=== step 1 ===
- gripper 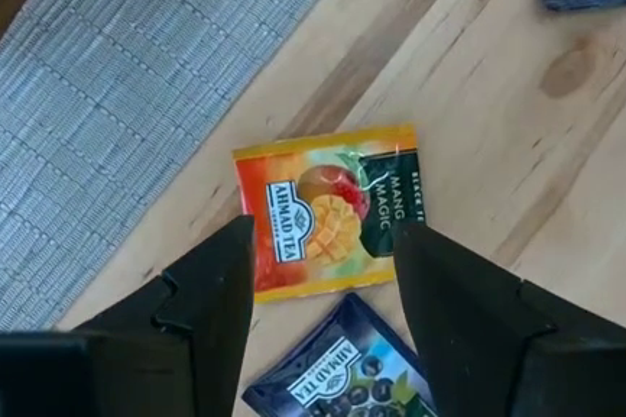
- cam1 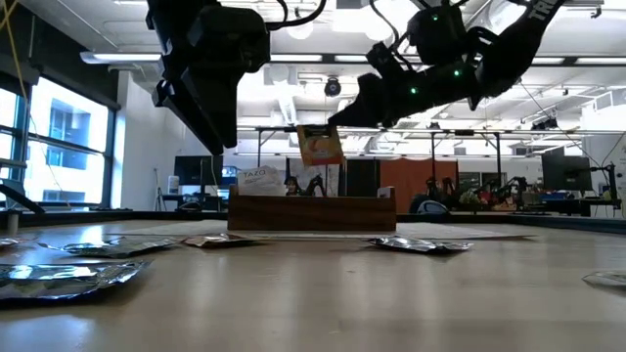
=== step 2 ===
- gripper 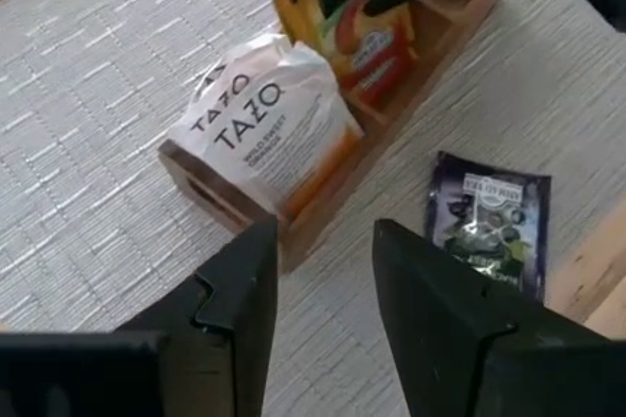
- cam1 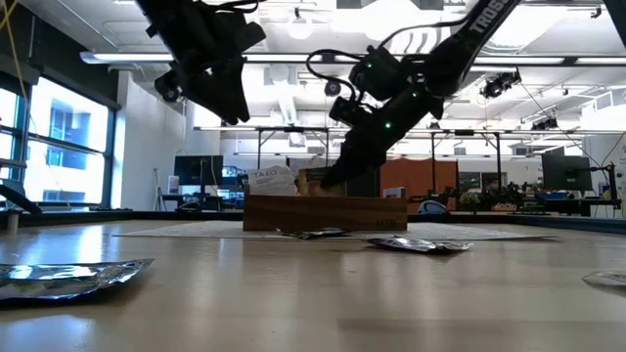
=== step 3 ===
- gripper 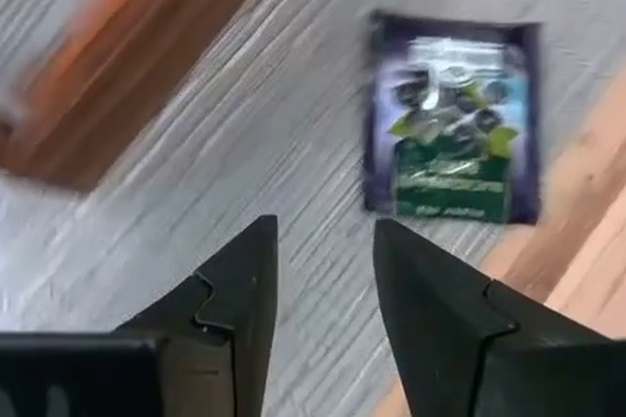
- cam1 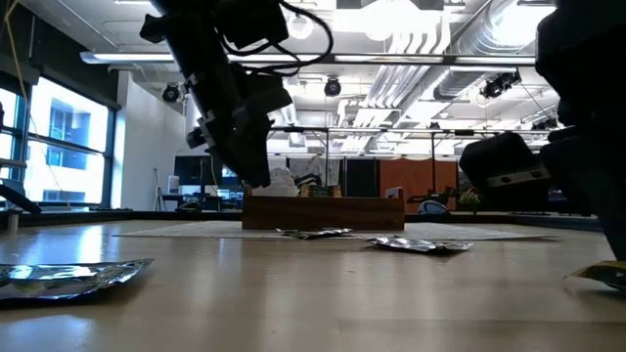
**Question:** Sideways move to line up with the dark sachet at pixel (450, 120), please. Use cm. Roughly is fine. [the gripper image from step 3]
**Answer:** Right 5 cm.

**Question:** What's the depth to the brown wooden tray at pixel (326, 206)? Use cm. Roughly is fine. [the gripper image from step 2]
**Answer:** 23 cm.

